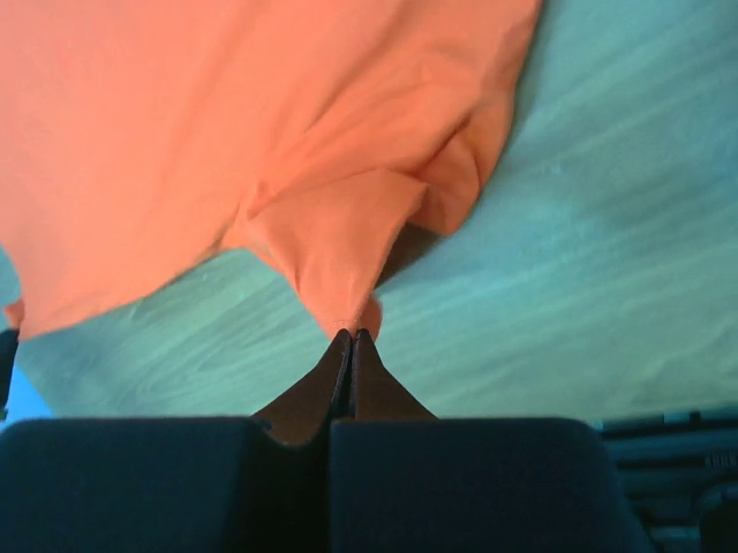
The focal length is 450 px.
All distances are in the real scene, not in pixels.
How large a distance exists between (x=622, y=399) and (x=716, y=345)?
1.92 inches

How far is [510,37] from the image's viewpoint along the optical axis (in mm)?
166

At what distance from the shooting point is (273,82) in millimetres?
230

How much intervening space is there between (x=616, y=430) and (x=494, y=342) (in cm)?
7.3

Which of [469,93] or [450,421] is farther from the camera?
[469,93]

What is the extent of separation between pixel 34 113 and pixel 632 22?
16.45 inches

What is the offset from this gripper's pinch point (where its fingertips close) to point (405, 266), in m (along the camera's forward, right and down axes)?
(0.094, 0.024, -0.026)

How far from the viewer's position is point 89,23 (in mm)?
283

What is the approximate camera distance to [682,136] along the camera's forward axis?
0.159m

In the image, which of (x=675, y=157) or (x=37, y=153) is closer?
(x=675, y=157)

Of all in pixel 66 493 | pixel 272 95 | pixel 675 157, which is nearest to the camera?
pixel 66 493

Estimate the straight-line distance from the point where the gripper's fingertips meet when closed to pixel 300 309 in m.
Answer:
0.158

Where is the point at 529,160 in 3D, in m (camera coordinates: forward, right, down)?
(0.188, 0.066, -0.049)

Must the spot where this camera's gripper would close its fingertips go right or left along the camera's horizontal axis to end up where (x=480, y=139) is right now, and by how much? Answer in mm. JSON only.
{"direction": "right", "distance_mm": 51}

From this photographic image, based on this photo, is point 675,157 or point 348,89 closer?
point 675,157

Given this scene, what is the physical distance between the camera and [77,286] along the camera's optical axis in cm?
44.0

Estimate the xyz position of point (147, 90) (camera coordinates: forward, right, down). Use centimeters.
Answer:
(28.4, -14.3, -11.9)

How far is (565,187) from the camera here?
0.186 meters

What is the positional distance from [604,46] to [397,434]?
0.577 ft

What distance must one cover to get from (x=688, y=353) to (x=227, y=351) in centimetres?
31.2

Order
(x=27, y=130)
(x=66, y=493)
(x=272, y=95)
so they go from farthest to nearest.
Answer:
1. (x=27, y=130)
2. (x=272, y=95)
3. (x=66, y=493)

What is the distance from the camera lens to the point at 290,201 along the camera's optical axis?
0.772 feet

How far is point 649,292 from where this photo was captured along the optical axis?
18.7 centimetres

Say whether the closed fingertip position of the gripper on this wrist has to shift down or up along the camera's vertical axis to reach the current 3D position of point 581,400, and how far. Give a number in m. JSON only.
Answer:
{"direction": "down", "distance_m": 0.041}

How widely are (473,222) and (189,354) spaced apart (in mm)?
300

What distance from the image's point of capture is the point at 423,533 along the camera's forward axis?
1.15 inches

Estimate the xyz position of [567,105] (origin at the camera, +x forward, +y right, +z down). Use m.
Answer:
(0.172, 0.075, -0.067)
